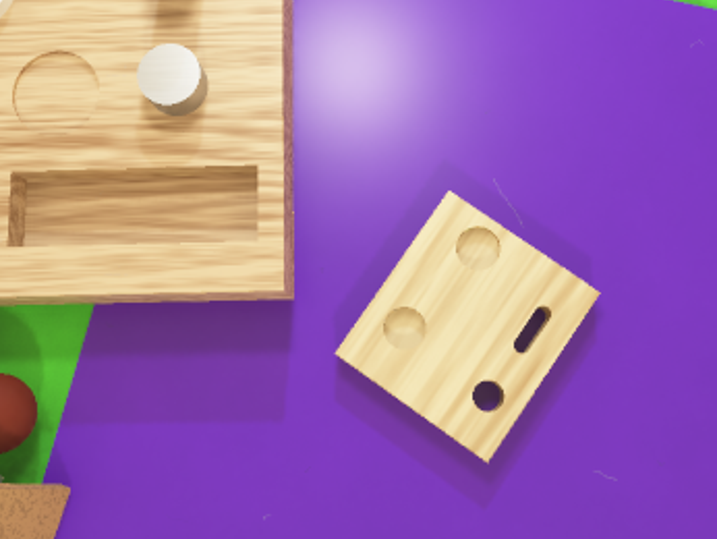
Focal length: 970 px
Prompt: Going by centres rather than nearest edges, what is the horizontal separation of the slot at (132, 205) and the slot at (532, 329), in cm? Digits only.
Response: 20.4

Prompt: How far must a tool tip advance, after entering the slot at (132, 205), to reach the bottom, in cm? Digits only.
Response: 2.1

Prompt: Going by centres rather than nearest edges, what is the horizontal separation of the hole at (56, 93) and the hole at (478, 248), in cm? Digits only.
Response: 22.3

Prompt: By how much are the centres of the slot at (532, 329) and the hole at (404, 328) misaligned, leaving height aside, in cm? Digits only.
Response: 6.3

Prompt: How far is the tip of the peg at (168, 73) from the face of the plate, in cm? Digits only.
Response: 2.0

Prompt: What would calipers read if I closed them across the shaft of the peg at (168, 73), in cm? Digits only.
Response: 3.0

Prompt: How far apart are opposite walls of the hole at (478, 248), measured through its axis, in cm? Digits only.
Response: 2.2

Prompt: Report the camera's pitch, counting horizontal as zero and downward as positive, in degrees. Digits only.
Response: 83

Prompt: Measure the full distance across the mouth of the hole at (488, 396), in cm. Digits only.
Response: 1.6

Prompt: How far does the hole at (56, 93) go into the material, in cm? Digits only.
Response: 0.3

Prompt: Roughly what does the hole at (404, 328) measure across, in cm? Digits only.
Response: 2.1

